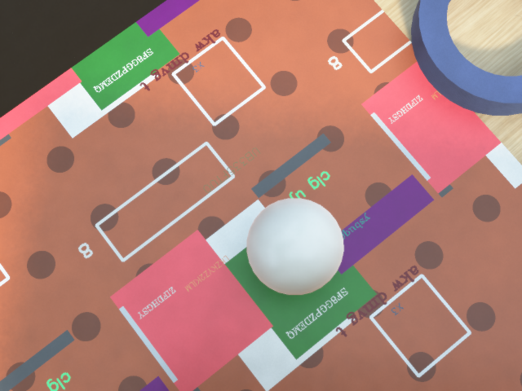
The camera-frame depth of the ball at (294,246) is 39.2 cm.
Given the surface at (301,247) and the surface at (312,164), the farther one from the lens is the surface at (312,164).
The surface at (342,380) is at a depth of 43.2 cm.
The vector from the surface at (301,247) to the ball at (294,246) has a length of 0.4 cm.
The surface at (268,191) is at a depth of 45.6 cm.
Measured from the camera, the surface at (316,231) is 39.6 cm away.
